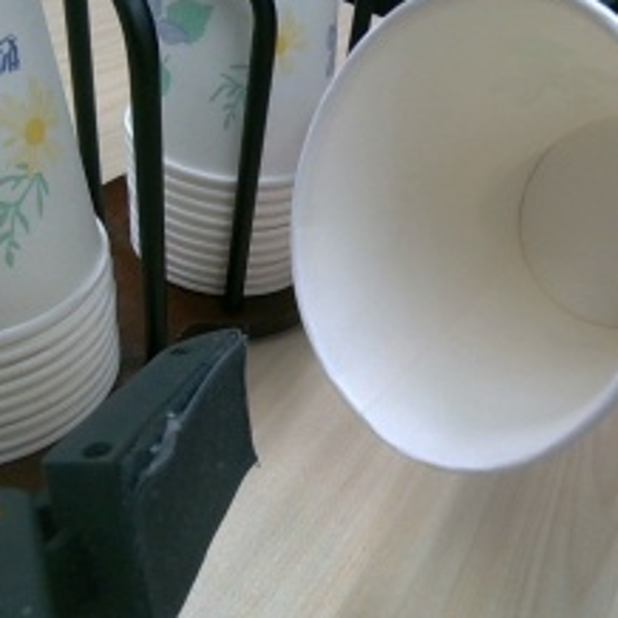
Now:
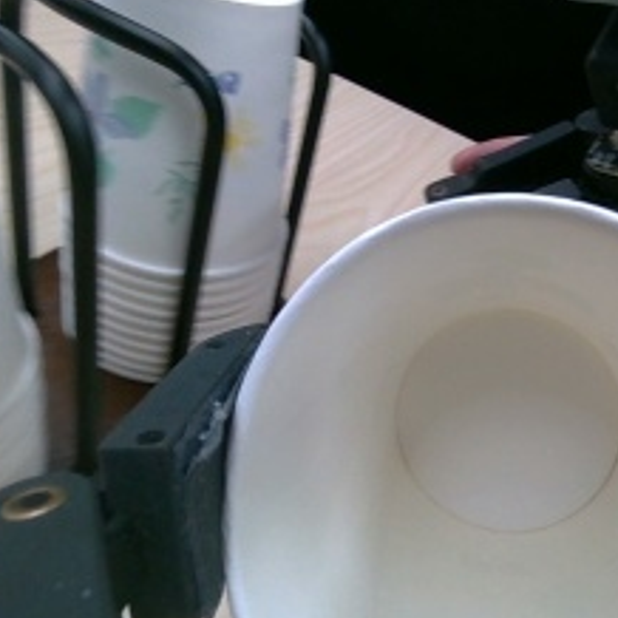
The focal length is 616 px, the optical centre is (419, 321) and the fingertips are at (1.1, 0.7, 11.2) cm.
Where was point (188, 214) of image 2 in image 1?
[241, 119]
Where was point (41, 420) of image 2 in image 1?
[113, 316]
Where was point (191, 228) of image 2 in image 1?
[244, 133]
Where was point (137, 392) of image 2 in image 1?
[200, 303]
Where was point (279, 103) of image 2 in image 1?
[325, 5]
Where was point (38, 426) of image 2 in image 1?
[111, 319]
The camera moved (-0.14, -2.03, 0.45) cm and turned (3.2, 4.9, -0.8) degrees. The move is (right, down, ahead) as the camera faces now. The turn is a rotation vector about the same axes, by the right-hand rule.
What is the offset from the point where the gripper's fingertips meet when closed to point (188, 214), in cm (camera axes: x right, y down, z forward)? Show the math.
Match in image 1: (241, 119)
Lens distortion: small
Without the rotation = (241, 119) rotated by (-3.2, -4.9, 0.8) degrees = (189, 148)
Parallax in y = 148 - 214 = -66 px
Pixels from centre = 148 - 321 = -173 px
Depth = (focal length * move down - pixels from centre * move ahead) / parallax = (616 * (-2.03) - (-173) * 0.45) / (-66) = (-1250.48 - (-77.85)) / (-66) = -1172.63 / (-66) = 17.8 cm
Right of the camera = (x - centre x) * depth / focal length = (188 - 419) * 17.8 / 616 = -6.7 cm
Down from the camera = (y - centre y) * depth / focal length = (214 - 321) * 17.8 / 616 = -3.1 cm
From the fingertips = (right, down, depth) - fingertips = (-6.7, -3.1, 17.8) - (1.1, 0.7, 11.2) = (-7.8, -3.8, 6.6) cm
Would closing now pinch that exact spot? no
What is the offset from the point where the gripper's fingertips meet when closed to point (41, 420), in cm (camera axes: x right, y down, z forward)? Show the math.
Match in image 1: (113, 316)
Lens distortion: small
Without the rotation = (113, 316) rotated by (-3.2, -4.9, 0.8) degrees = (44, 346)
Parallax in y = 346 - 420 = -74 px
Pixels from centre = 346 - 321 = 25 px
Depth = (focal length * move down - pixels from centre * move ahead) / parallax = (616 * (-2.03) - 25 * 0.45) / (-74) = (-1250.48 - 11.25) / (-74) = -1261.73 / (-74) = 17.1 cm
Right of the camera: about -10.7 cm
Down from the camera: about 2.8 cm
From the fingertips = (right, down, depth) - fingertips = (-10.7, 2.8, 17.1) - (1.1, 0.7, 11.2) = (-11.8, 2.1, 5.9) cm
Would closing now pinch that exact spot? no
